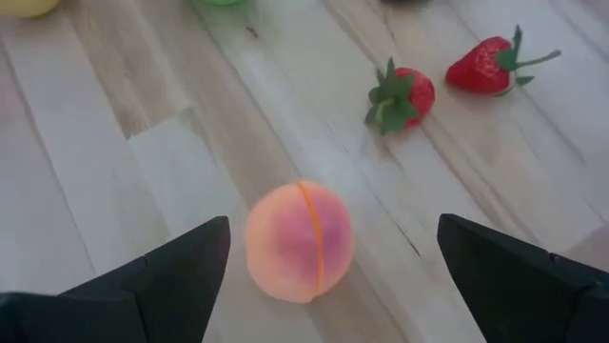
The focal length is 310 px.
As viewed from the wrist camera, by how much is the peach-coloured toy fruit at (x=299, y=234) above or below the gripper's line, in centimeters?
1.3 centimetres down
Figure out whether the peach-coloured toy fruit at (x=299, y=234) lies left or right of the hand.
Left
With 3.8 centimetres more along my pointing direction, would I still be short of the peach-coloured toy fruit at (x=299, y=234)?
No
